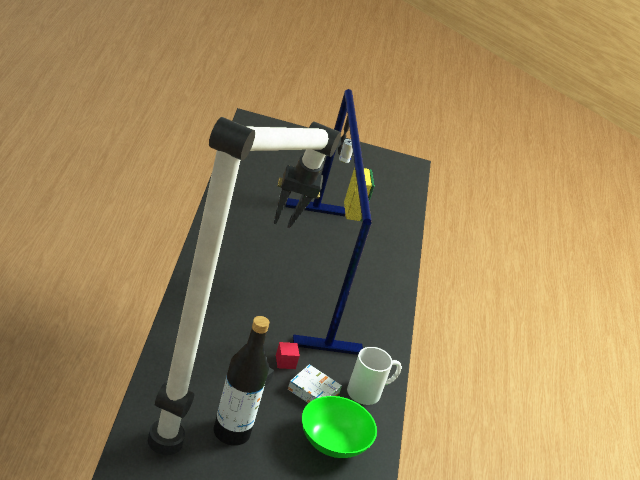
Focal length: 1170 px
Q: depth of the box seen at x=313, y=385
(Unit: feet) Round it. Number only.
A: 8
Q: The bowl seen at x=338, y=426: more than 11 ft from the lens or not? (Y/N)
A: N.
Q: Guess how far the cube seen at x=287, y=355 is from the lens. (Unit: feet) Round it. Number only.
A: 8
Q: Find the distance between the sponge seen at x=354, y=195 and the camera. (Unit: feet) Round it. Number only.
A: 8
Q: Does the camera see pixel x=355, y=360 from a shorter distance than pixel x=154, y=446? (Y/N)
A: N.
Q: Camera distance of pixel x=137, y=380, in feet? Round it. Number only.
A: 8
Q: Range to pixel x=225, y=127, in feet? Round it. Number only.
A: 6
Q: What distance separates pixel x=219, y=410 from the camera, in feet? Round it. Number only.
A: 8
